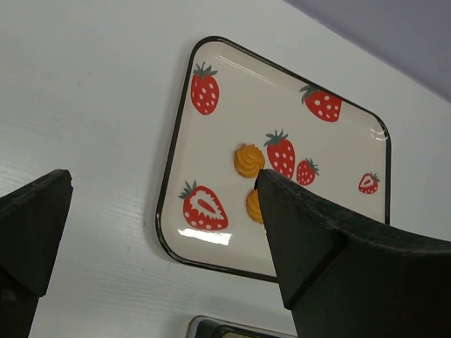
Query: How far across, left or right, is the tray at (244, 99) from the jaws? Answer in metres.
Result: 0.09 metres right
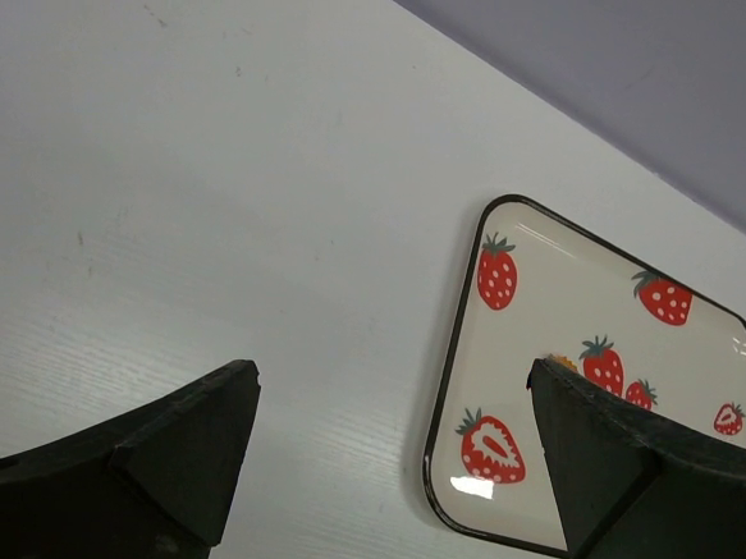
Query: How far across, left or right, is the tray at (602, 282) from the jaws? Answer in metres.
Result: 0.18 metres right
